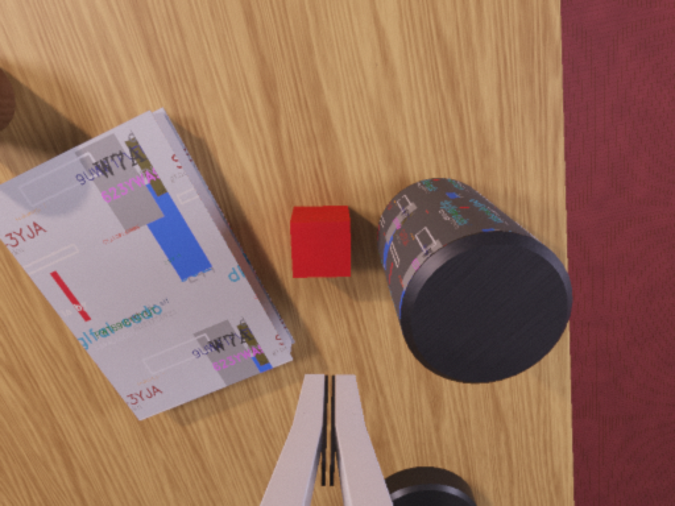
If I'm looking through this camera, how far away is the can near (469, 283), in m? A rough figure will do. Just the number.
0.19
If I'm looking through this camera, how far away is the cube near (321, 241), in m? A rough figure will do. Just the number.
0.26
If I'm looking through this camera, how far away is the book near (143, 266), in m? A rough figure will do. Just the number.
0.28
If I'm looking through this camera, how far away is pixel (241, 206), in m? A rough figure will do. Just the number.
0.29
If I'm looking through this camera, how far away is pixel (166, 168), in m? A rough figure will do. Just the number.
0.26
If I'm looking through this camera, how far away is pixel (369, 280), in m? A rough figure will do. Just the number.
0.31
